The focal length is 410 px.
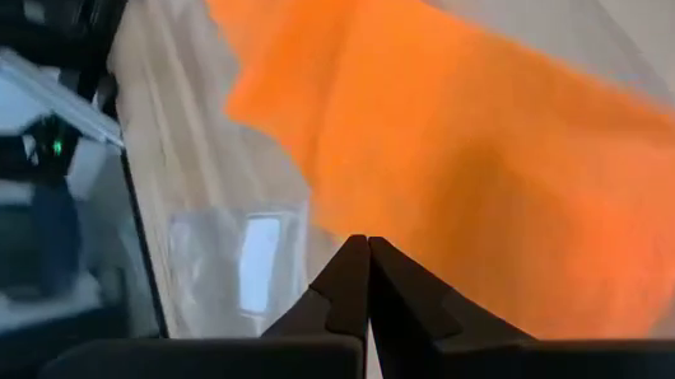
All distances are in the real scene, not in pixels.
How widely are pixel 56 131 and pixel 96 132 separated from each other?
203mm

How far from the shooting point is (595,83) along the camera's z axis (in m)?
0.114

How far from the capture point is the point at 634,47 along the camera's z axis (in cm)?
10.7

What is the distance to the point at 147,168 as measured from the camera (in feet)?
1.164

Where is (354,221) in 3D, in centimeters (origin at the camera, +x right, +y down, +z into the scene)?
(0.7, 1.4, 18.2)

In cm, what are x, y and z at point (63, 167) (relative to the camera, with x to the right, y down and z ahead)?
(-38.9, -3.2, 56.8)

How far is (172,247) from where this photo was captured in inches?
12.79

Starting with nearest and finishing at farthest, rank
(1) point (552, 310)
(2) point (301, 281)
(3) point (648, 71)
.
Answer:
(3) point (648, 71) → (1) point (552, 310) → (2) point (301, 281)

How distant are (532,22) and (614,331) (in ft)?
0.302

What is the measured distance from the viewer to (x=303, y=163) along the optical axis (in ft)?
0.671

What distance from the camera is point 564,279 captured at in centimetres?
12.3

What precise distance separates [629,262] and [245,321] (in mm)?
203

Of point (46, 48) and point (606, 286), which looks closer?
point (606, 286)

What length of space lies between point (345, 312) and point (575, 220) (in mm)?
87

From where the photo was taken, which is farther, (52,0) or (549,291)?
(52,0)

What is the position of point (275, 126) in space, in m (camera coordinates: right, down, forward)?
(-0.033, -0.034, 0.219)

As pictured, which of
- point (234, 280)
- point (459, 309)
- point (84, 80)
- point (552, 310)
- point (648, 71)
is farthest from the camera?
point (84, 80)

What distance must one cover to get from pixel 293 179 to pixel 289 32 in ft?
0.246

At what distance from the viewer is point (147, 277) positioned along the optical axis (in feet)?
1.217

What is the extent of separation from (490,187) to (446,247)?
0.028 meters

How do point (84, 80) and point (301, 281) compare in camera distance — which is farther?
point (84, 80)

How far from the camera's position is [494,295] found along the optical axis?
138 mm

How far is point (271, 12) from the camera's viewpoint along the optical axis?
21.7cm
